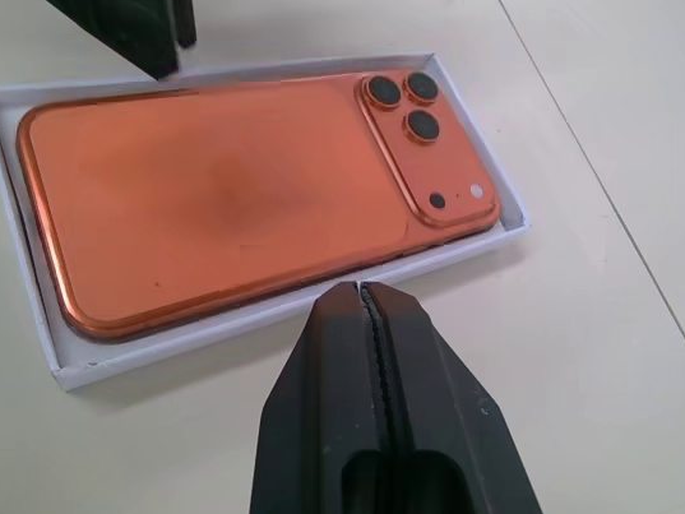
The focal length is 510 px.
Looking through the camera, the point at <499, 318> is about 21.1 cm away.
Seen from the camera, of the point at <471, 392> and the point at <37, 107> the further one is the point at <37, 107>.
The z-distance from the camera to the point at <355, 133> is 20.2 cm.
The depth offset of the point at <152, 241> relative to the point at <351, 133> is -5.6 cm.
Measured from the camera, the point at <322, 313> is 8.1 cm away.
